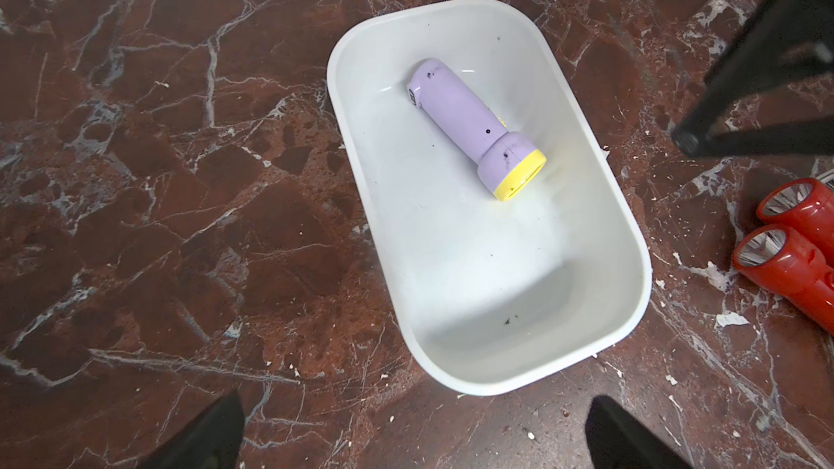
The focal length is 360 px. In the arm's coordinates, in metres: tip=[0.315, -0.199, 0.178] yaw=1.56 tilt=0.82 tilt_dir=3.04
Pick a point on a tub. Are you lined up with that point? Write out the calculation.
Tub: pixel (469, 267)
Where the gripper would land if it went straight down: (392, 374)
Offset right in the picture ≈ 0.058 m
Offset up in the picture ≈ 0.071 m
Picture right, in the arm's axes = (cos(yaw), sin(yaw)) = (cos(1.56), sin(1.56)) = (0.011, 1.000)
Picture up, in the arm's axes = (-sin(yaw), cos(yaw)) = (-1.000, 0.011)
Move = offset right × picture right + offset up × picture up = 0.058 × (0.011, 1.000) + 0.071 × (-1.000, 0.011) = (-0.070, 0.059) m
Goal = tip + move = (0.315, -0.199) + (-0.070, 0.059) = (0.245, -0.140) m
Length of the move = √((-0.070)² + 0.059²) = 0.092 m
Lined up (within 0.02 m)? 0.092 ≥ 0.02, so no
